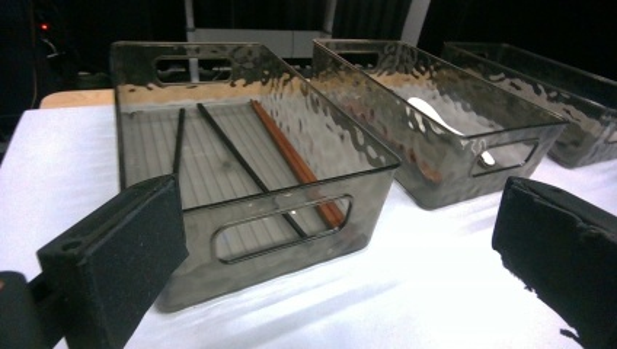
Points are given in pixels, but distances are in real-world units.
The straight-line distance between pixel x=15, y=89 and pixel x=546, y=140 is 1.53 m.
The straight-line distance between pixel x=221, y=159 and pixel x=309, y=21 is 2.03 m.
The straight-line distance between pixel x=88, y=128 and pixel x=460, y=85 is 0.43 m.
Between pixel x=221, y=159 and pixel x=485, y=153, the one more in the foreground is pixel x=221, y=159.
